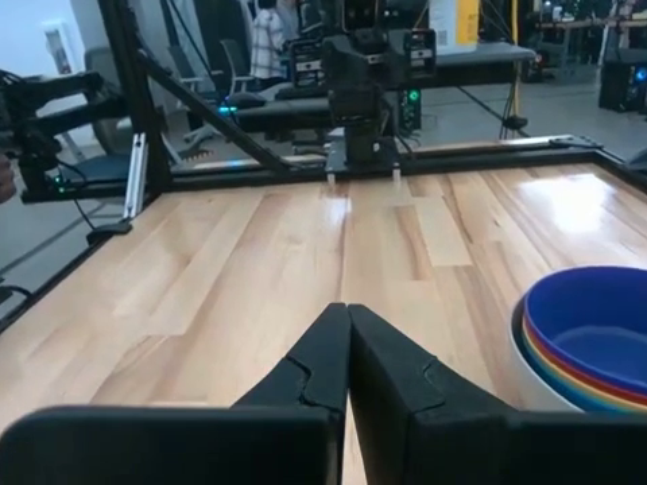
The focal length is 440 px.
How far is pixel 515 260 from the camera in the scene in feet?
1.489

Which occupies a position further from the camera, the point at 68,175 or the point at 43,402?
the point at 68,175

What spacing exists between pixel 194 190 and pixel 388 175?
13.18 inches

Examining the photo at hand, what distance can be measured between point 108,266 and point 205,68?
177.08 inches

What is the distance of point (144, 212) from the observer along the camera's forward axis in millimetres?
687

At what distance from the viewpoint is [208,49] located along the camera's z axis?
15.113ft

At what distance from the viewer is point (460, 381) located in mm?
67

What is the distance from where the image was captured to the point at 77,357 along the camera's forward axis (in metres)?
0.374

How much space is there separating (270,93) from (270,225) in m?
0.801

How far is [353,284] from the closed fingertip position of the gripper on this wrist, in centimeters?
33.4

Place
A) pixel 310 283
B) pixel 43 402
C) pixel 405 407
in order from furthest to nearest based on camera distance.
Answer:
pixel 310 283, pixel 43 402, pixel 405 407

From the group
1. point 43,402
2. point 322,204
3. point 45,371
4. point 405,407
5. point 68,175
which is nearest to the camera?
point 405,407

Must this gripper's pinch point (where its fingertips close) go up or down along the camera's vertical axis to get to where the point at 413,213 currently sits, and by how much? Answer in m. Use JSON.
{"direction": "up", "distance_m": 0.058}

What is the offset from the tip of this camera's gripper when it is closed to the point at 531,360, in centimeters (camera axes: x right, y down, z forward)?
(11.0, 4.7, 13.9)

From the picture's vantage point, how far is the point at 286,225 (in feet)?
1.933

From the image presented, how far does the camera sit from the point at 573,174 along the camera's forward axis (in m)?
0.657

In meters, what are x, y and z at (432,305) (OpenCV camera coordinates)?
(0.098, 0.057, 0.400)

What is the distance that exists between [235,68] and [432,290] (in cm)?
445.3

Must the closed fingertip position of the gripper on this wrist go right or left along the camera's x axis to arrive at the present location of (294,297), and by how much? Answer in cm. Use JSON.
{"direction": "left", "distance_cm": 3.6}

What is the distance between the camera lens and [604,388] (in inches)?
8.46

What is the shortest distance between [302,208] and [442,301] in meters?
0.293

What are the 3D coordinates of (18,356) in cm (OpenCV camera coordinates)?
(-27.6, 10.3, 38.4)

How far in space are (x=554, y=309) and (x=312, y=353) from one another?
270 mm

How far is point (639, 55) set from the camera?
157.69 inches

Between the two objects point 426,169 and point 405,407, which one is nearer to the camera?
point 405,407

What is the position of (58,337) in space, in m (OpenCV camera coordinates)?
(-0.250, 0.090, 0.403)

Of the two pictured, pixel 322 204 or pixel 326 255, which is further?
pixel 322 204
